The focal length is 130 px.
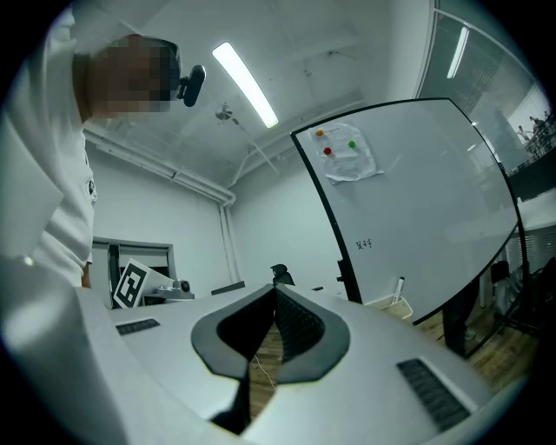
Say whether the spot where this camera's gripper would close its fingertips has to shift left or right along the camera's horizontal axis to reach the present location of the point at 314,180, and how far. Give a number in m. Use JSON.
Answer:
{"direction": "right", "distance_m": 0.143}

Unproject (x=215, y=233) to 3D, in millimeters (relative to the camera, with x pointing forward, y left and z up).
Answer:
(2485, 1240, -266)

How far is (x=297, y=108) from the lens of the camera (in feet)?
6.718

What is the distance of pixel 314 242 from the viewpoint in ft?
7.134

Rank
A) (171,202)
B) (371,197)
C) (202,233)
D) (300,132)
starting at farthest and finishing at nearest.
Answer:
(202,233) > (171,202) > (300,132) > (371,197)

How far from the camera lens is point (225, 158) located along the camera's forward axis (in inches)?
103.76

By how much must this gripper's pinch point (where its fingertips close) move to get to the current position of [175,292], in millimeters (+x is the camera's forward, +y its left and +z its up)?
(39, 138, -50)

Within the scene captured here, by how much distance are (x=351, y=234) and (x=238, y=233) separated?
2.652 m

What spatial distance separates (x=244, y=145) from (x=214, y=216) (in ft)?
5.351

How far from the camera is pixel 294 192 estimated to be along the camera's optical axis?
249.4cm

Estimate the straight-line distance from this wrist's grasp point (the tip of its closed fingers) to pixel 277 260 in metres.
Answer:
2.346

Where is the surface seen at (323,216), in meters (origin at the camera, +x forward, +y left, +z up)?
(2.198, -0.791, 0.056)

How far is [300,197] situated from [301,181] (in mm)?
349

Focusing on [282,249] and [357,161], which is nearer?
[357,161]

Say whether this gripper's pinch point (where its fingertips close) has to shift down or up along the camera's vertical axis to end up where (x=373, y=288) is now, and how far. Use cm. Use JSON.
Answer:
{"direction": "down", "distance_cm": 16.4}

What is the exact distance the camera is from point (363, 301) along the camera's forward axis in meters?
0.338

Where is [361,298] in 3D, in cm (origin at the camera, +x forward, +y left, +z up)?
(34.2, -26.9, -25.1)

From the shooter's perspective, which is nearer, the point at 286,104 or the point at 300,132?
the point at 300,132

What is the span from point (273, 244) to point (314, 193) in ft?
4.005

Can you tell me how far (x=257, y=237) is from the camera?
2595 millimetres

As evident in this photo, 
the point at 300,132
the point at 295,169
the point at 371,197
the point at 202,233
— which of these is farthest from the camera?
the point at 295,169

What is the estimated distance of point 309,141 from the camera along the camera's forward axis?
509 millimetres

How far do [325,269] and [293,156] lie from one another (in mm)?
2359

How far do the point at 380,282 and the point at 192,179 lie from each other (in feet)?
8.569

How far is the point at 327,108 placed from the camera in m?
2.101

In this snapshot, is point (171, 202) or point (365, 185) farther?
point (171, 202)

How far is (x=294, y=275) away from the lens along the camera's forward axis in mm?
2173
